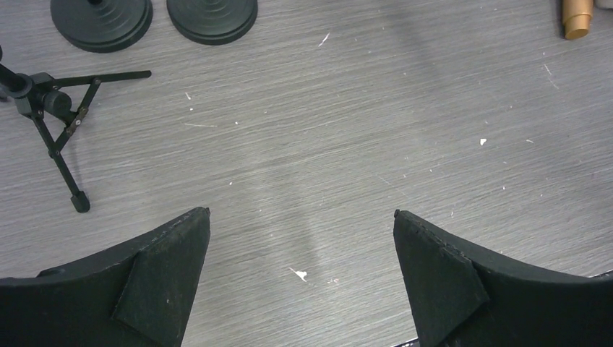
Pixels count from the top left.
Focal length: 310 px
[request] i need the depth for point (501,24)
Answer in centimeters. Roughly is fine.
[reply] 43 centimeters
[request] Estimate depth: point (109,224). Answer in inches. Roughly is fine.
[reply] 13 inches
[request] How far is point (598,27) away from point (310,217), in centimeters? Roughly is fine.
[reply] 50 centimeters
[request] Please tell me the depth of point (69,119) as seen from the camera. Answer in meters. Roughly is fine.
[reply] 0.33 meters
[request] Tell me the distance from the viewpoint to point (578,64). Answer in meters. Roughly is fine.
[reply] 0.43 meters
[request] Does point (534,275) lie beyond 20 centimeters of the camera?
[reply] no
